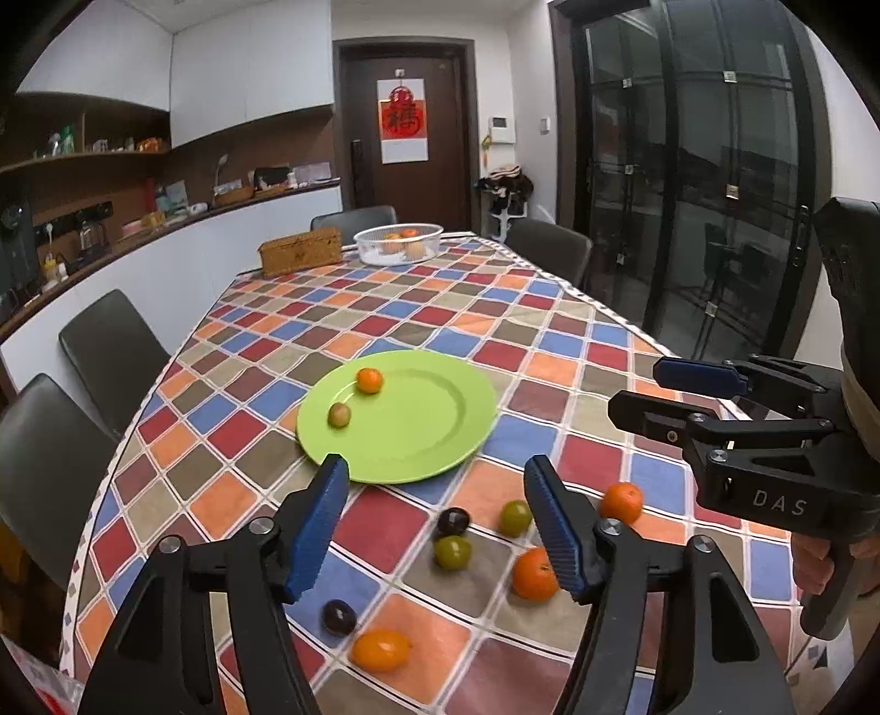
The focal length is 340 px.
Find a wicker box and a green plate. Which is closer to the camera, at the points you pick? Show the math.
Wicker box: pixel (309, 249), depth ≈ 91.4 cm
Green plate: pixel (432, 413), depth ≈ 37.8 cm
Comparison: 37.8 < 91.4
Answer: green plate
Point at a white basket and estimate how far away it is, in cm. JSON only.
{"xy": [377, 249], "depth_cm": 87.3}
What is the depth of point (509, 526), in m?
0.245
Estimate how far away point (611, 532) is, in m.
0.073
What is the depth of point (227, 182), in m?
1.635
